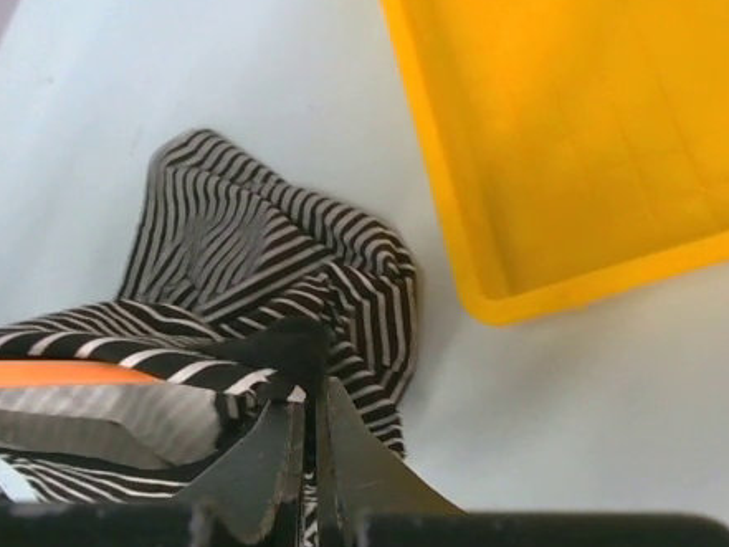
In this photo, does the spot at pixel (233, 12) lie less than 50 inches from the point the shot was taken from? Yes
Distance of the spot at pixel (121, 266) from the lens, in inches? About 20.1 inches
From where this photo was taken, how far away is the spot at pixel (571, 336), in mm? About 361 millimetres
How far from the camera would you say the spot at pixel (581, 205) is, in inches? About 14.7 inches
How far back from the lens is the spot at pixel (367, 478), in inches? About 3.3 inches
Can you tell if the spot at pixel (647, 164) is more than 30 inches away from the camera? No
